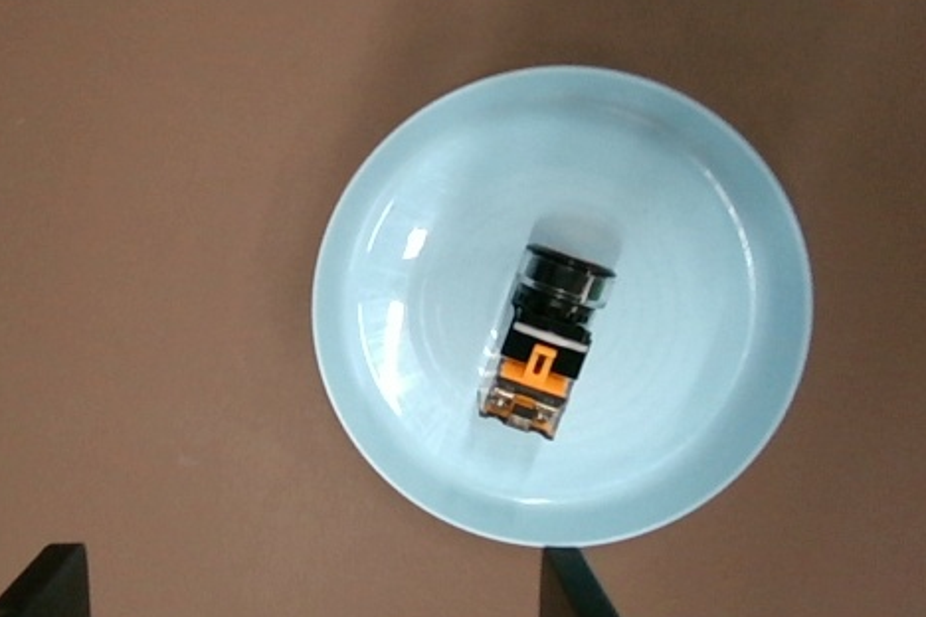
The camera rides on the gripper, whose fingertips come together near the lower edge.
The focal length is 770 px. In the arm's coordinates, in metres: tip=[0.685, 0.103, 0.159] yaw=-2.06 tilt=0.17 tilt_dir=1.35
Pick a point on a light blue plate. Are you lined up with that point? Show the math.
Light blue plate: pixel (602, 167)
Going straight down, the gripper lands at: (403, 398)
Offset right in the picture ≈ 0.077 m
Offset up in the picture ≈ 0.093 m
Picture right, in the arm's axes = (cos(yaw), sin(yaw)) = (cos(-2.06), sin(-2.06)) = (-0.470, -0.883)
Picture up, in the arm's axes = (-sin(yaw), cos(yaw)) = (0.883, -0.470)
Move = offset right × picture right + offset up × picture up = 0.077 × (-0.470, -0.883) + 0.093 × (0.883, -0.470) = (0.046, -0.112) m
Goal = tip + move = (0.685, 0.103) + (0.046, -0.112) = (0.731, -0.009) m
Length of the move = √(0.046² + (-0.112)²) = 0.121 m
Lined up (within 0.02 m)? 0.121 ≥ 0.02, so no
